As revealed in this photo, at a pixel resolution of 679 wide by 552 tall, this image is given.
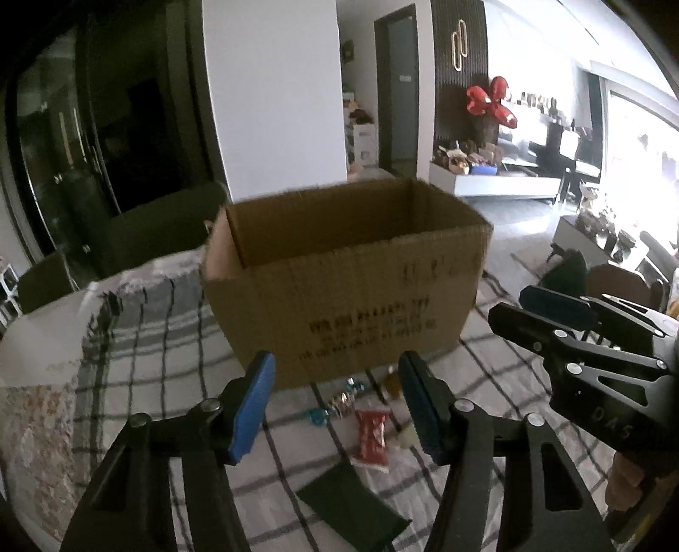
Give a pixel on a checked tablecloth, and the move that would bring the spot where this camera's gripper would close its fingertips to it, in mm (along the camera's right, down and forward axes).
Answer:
(161, 340), offset (-248, 38, 175)

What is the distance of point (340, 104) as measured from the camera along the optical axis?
39.28 inches

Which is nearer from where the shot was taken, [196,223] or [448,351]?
[448,351]

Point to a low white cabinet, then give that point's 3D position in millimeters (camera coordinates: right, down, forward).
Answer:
[501, 183], at (1534, -984, 1936)

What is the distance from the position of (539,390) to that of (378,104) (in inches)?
134.83

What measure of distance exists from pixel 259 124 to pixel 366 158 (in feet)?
8.199

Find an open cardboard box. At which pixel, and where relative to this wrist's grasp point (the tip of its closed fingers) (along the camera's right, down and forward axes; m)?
[340, 289], offset (0.003, -0.034, 0.048)

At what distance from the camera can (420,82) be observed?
5.744ft

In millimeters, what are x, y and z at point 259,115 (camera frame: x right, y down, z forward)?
(-341, -762, 926)

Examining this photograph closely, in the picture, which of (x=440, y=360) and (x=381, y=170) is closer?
(x=440, y=360)

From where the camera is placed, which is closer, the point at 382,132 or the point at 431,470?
the point at 431,470

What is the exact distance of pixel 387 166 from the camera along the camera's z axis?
10.154 feet

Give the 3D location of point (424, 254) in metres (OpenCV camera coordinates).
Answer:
(0.062, -0.025, 0.178)

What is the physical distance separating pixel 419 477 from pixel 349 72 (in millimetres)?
4270

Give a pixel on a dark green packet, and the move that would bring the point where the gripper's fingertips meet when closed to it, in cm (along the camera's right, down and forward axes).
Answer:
(352,505), offset (1.3, 14.1, 2.6)

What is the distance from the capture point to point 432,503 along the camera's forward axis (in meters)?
0.155

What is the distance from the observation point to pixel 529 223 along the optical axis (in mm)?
2034

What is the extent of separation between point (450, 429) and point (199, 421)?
0.253ft

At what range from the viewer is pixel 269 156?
1.071m

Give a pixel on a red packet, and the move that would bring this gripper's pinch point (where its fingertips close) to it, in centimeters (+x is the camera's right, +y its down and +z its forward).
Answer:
(372, 437), offset (3.1, 9.2, 6.5)

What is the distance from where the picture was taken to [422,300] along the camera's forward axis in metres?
0.209

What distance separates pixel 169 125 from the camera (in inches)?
36.79
